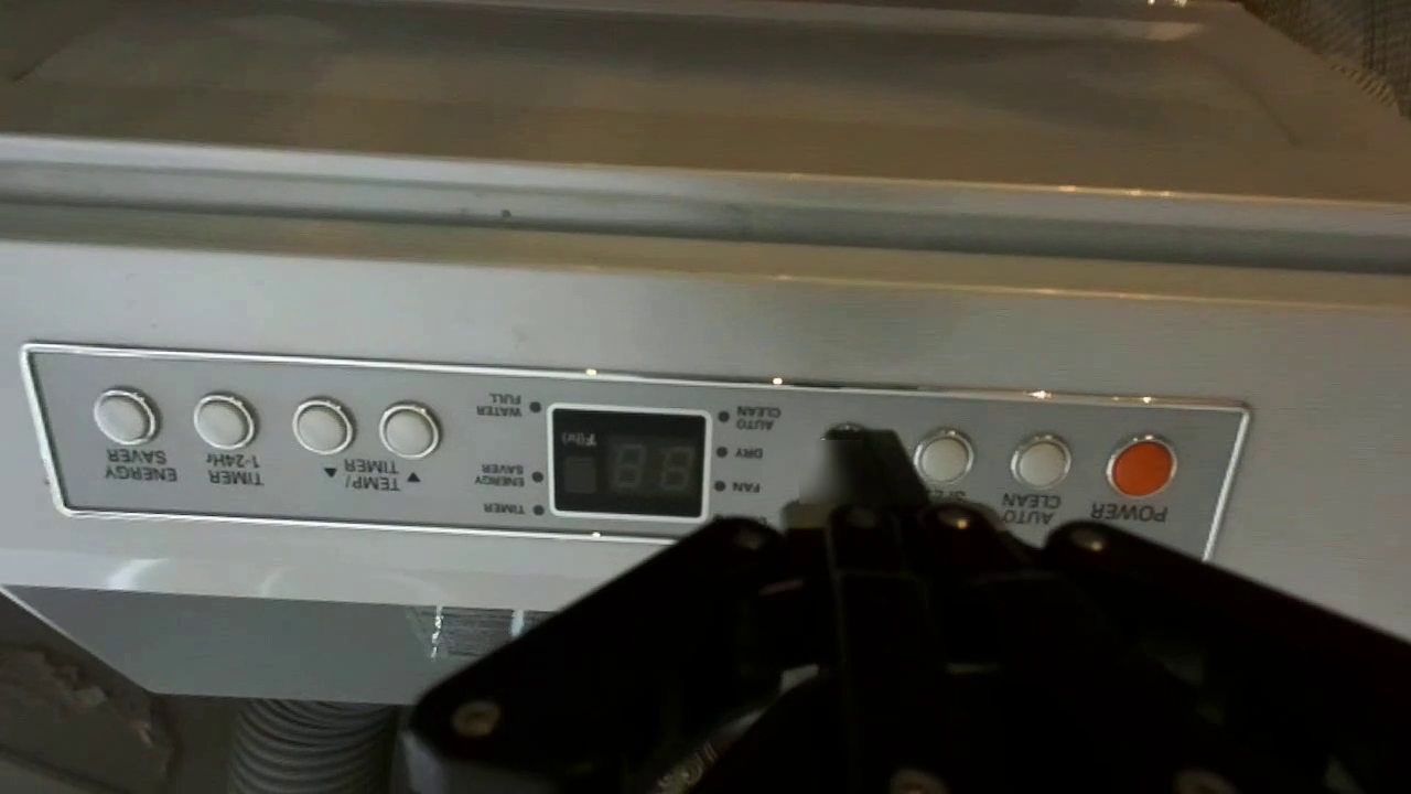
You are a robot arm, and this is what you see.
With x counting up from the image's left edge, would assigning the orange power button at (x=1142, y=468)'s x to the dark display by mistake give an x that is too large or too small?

Too large.

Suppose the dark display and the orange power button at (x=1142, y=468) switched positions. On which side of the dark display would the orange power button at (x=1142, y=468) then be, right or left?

Left.

